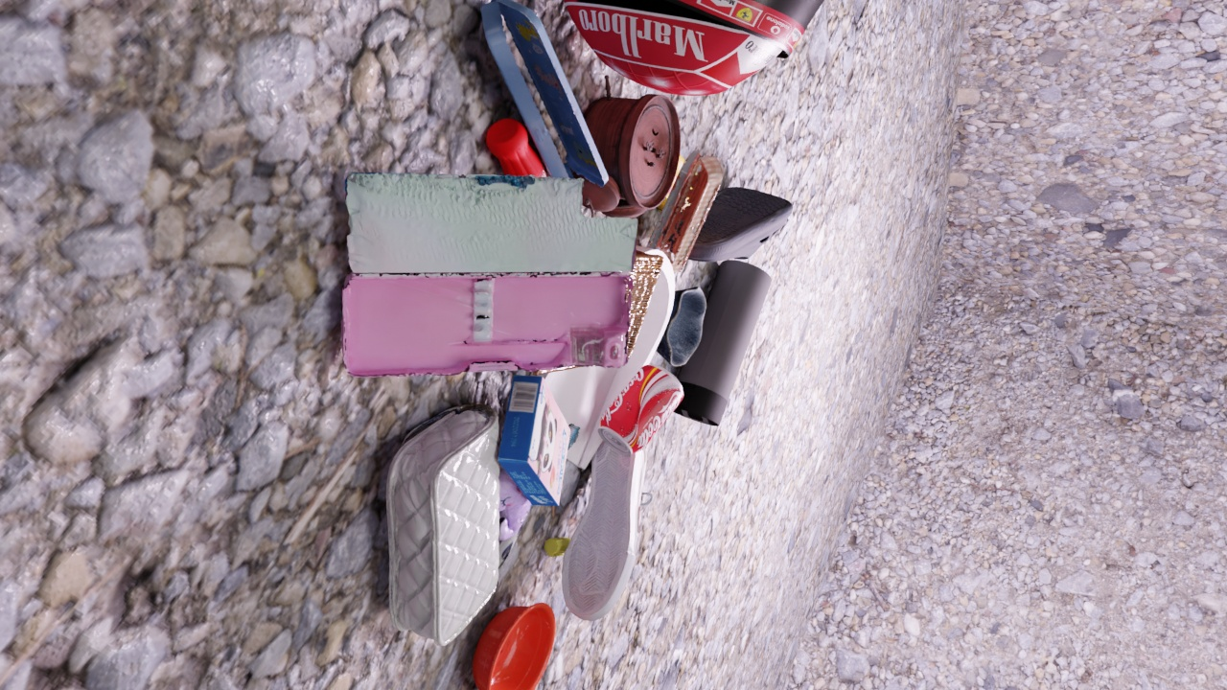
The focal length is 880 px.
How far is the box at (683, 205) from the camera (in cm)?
103.2
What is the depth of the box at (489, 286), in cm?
69.1
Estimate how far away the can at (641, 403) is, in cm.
106.1
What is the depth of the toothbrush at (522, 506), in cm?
98.0
